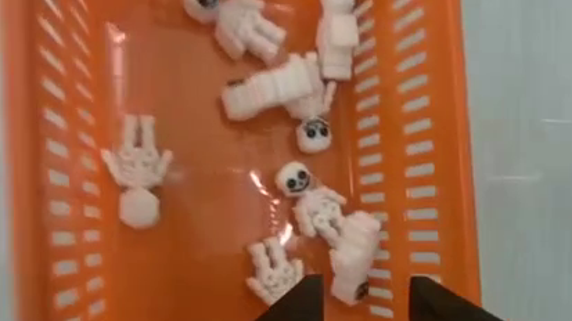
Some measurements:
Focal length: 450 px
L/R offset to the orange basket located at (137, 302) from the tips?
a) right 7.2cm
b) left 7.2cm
b) left 7.2cm
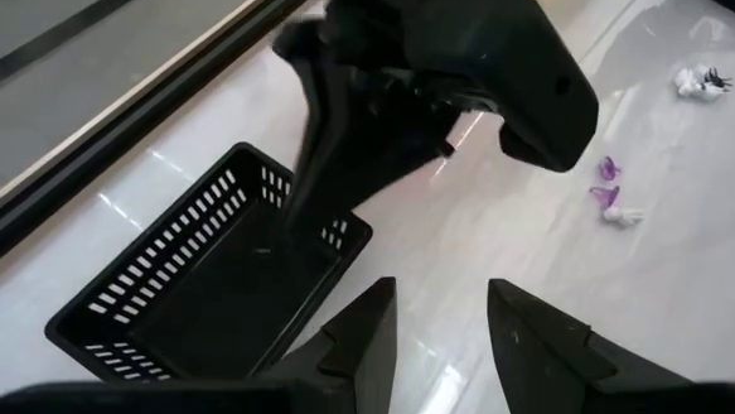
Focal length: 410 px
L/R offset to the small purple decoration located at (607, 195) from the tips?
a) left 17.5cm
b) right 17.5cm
b) right 17.5cm
